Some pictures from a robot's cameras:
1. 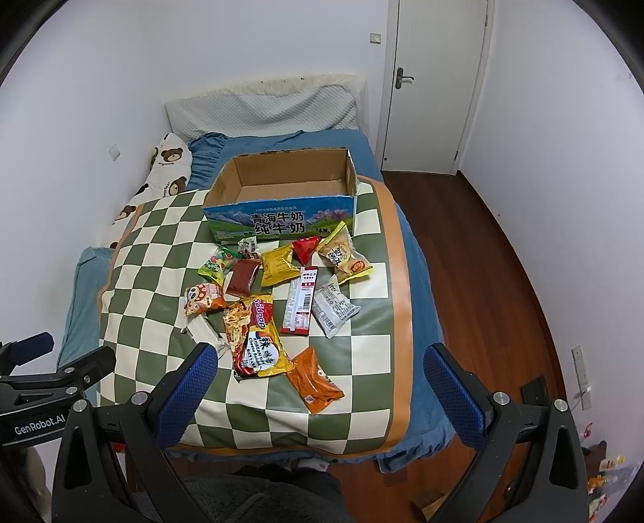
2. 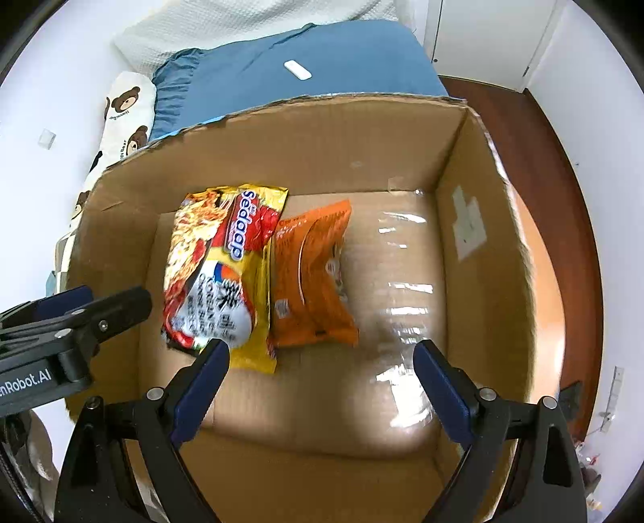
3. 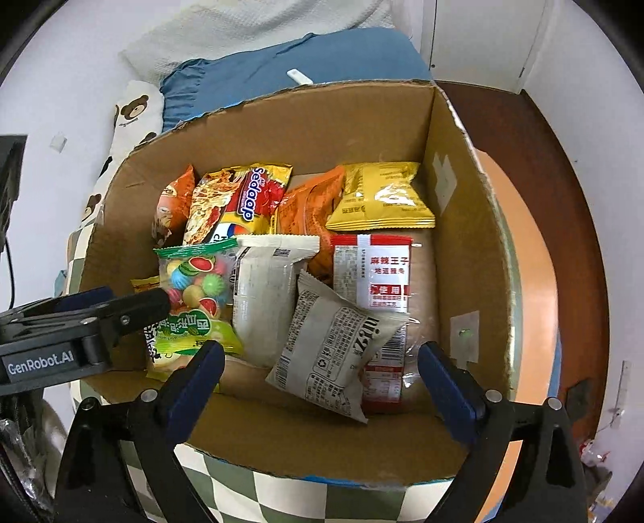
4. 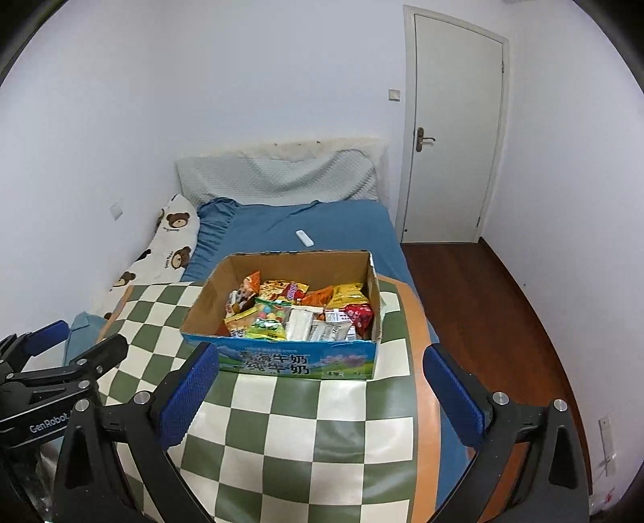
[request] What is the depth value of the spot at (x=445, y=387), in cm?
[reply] 8
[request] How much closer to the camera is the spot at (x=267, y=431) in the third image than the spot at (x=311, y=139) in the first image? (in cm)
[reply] 138
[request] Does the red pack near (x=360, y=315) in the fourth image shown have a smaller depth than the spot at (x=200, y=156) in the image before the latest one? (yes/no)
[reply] No.
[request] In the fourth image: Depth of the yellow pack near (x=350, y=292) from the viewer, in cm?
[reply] 49
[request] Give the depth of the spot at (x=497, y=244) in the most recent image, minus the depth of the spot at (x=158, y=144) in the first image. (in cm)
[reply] 40
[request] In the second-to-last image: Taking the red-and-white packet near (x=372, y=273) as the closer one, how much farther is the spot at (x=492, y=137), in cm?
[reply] 84
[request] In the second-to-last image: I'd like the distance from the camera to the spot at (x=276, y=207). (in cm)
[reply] 23
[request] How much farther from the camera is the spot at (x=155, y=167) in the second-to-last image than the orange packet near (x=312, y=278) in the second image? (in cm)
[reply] 6
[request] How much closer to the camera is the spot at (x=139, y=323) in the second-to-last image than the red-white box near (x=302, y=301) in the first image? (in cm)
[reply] 37
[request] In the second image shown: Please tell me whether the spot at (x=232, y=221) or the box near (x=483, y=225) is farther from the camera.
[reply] spot at (x=232, y=221)
